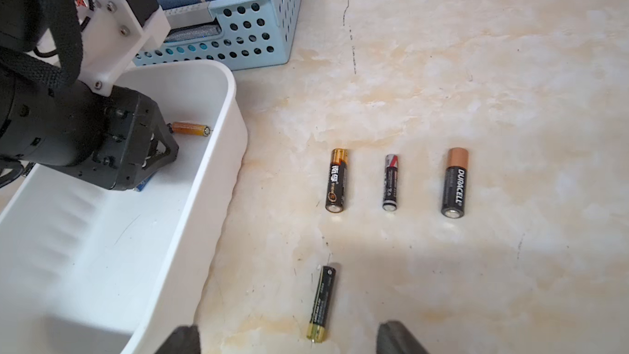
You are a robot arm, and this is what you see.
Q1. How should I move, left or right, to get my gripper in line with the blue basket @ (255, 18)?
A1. Left

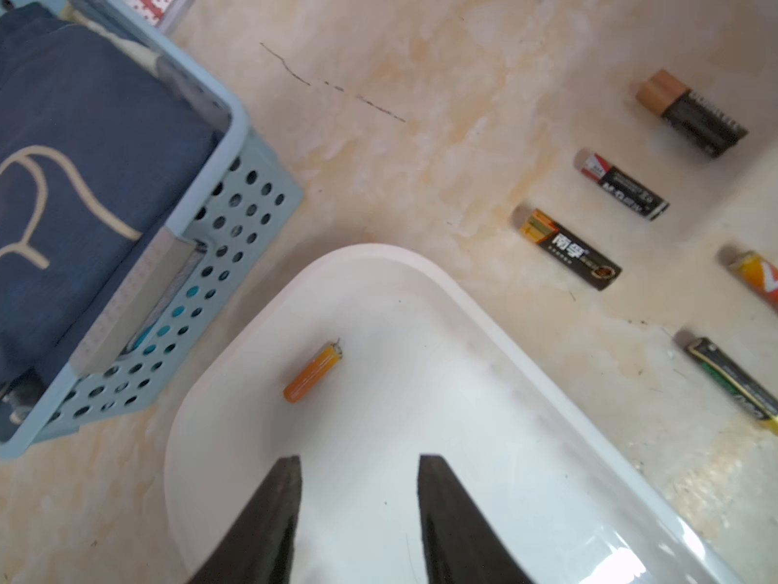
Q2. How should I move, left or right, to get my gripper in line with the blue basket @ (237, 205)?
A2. Left

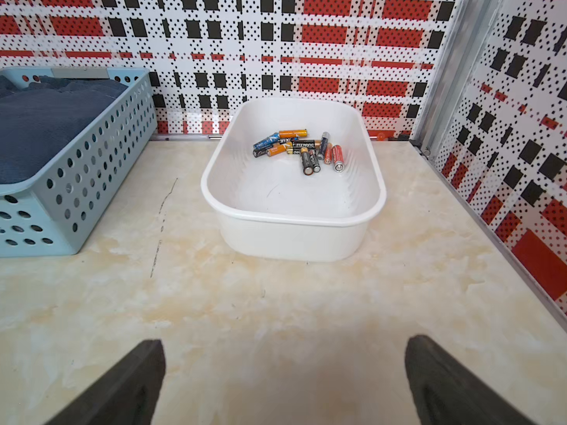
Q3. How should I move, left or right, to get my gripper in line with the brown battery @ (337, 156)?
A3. Right

